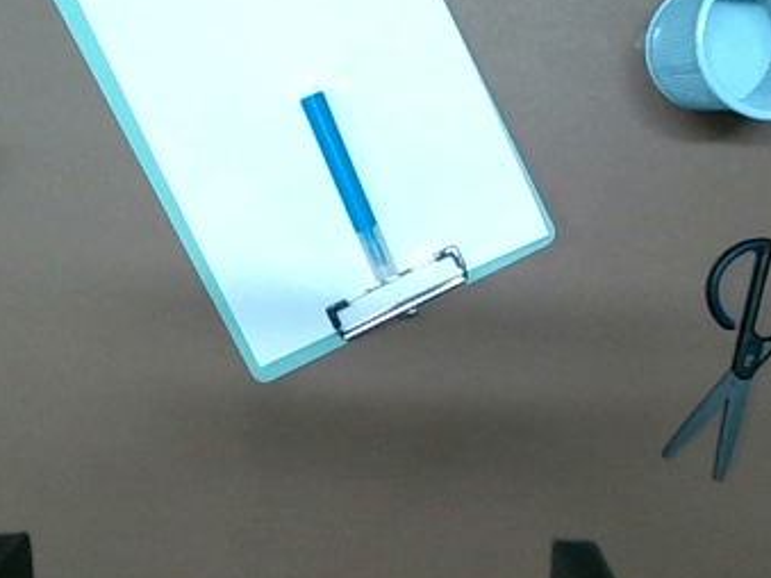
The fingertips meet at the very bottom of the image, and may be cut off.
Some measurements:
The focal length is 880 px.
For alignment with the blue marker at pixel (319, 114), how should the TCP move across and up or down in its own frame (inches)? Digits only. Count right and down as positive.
[-0.4, -3.7]
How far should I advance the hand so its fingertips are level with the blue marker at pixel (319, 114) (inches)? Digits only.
16.0
